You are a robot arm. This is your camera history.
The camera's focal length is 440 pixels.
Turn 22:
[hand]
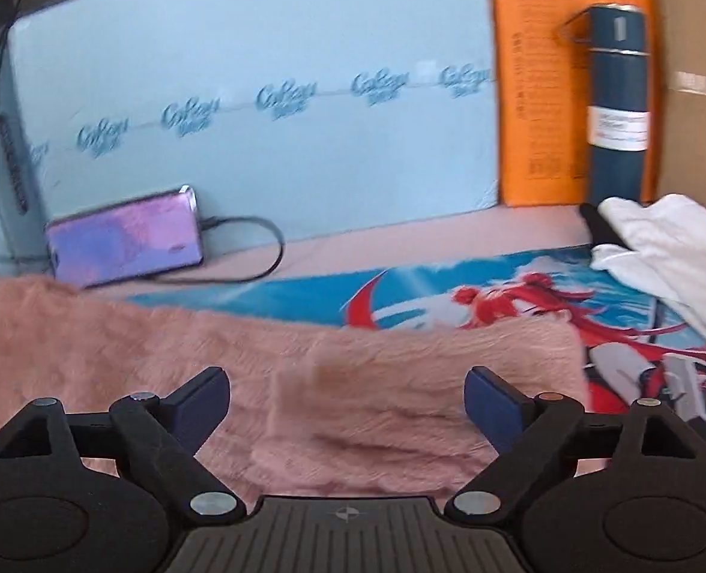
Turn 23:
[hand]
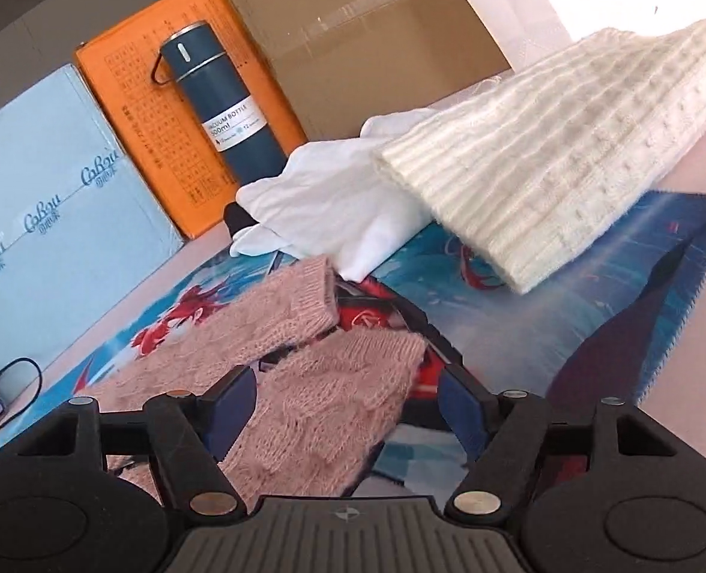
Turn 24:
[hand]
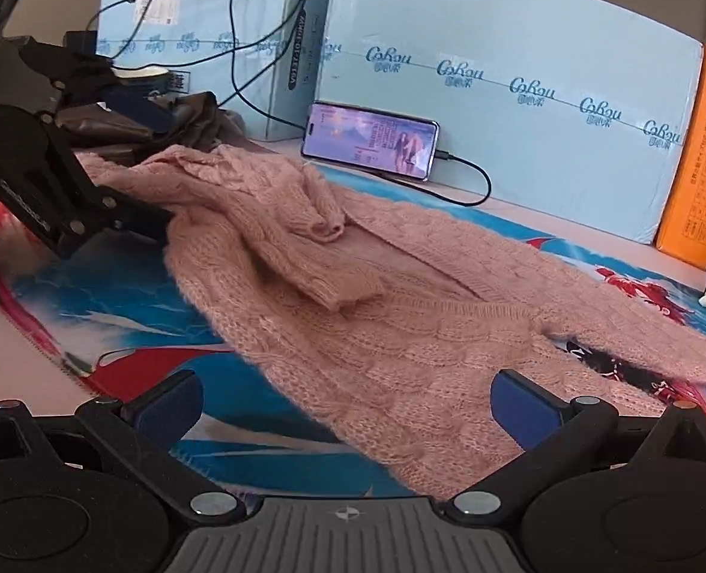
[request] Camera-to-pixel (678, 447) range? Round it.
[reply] Approximately 7 cm.
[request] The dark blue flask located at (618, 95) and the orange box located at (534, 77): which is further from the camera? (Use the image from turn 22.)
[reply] The orange box, I'd say.
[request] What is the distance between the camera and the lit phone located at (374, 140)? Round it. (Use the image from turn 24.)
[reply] Depth: 51 cm.
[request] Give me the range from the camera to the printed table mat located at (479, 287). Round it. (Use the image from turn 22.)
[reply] Roughly 31 cm.
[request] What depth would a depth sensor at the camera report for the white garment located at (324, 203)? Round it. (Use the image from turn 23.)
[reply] The camera is 35 cm from the white garment located at (324, 203).
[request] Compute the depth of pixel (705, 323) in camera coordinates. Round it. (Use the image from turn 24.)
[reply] Its depth is about 30 cm.
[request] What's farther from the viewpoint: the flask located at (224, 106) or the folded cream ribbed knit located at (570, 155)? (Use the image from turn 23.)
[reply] The flask sits farther back.
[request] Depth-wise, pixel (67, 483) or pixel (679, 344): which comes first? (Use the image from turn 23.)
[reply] Pretty sure it's pixel (67, 483).
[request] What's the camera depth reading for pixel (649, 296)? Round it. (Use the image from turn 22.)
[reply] About 27 cm.
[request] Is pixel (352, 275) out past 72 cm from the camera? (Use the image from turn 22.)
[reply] Nope
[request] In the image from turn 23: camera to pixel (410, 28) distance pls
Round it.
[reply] Maybe 49 cm.
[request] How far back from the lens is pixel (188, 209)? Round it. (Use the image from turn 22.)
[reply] Somewhere near 38 cm.
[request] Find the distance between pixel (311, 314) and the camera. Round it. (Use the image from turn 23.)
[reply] I'd estimate 23 cm.
